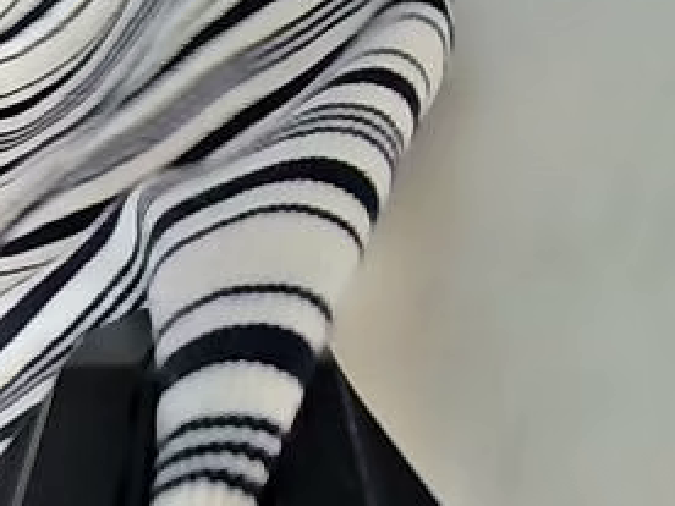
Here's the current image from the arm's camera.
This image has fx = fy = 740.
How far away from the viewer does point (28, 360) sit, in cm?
10.9 cm
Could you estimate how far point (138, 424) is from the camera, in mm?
61 mm
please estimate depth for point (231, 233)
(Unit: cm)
8.0 cm
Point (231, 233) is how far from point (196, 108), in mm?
44 mm
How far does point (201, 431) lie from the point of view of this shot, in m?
0.062 m
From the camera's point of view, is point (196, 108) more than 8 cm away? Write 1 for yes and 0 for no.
1
